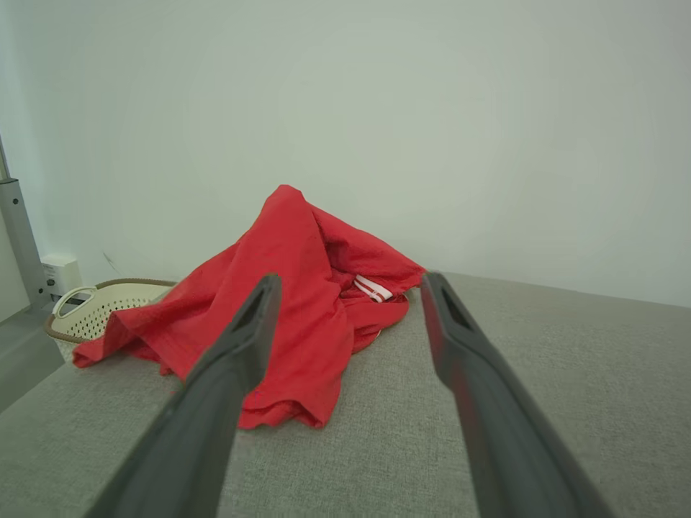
The extra depth of point 545,314 over point 323,462 is seven inches.
In this image, the depth of point 448,33 is roughly twenty-one inches.
From the look of it, point 88,433 is nine inches from the camera.
From where the picture was taken, point 306,104 is about twenty-four inches away.
Point 373,177 has a depth from the camera of twenty-five inches.
